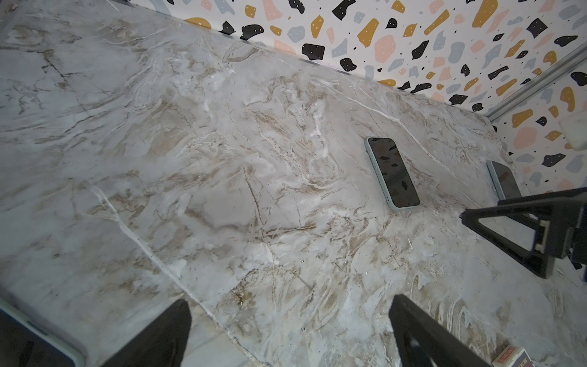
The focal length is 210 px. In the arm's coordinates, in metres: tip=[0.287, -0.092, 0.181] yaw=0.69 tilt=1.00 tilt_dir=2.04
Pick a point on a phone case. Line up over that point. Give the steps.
Phone case: at (367, 147)
Spot straight below the gripper: (239, 313)
Error right in the picture ≈ 0.226 m
Error up in the picture ≈ 0.274 m
Picture right, in the arm's axes = (cos(yaw), sin(yaw)) = (cos(0.69), sin(0.69)) = (0.771, 0.637)
Picture up, in the arm's axes = (-sin(yaw), cos(yaw)) = (-0.637, 0.771)
Move = error right × picture right + error up × picture up = 0.226 × (0.771, 0.637) + 0.274 × (-0.637, 0.771) = (0.000, 0.355) m
Target = tip + move = (0.287, -0.092) + (0.000, 0.355) = (0.287, 0.263) m
Length of the move = √(0.000² + 0.355²) = 0.355 m
Lined up before moving (within 0.02 m)? 0.355 ≥ 0.02, so no
